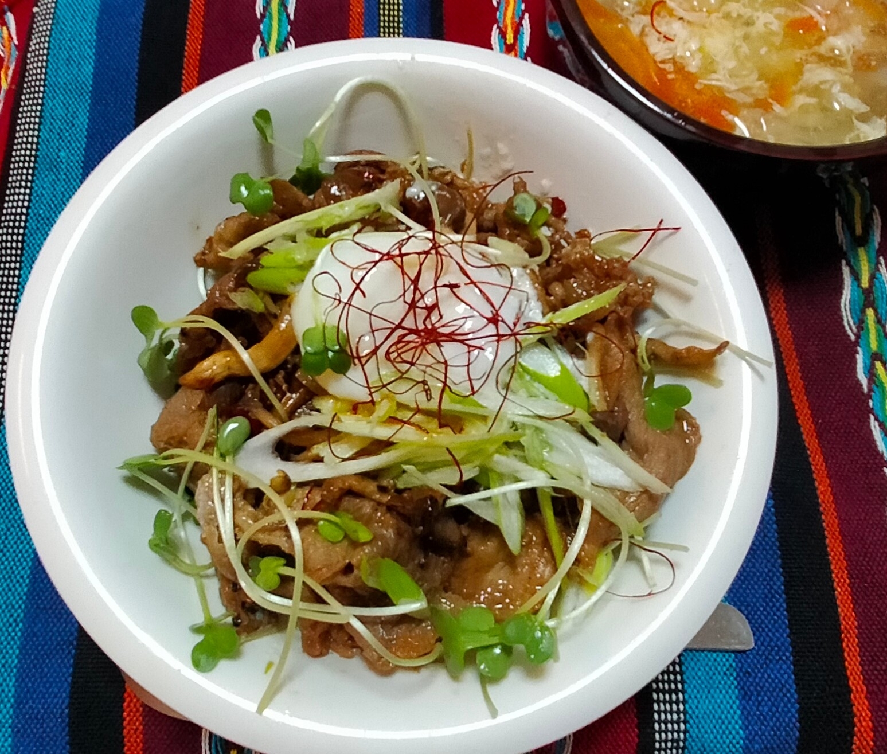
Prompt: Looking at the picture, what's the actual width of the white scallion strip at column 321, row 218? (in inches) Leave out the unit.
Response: 0.2

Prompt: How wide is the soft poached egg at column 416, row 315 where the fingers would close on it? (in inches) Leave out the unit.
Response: 1.7

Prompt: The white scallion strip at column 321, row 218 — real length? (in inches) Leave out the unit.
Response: 1.9

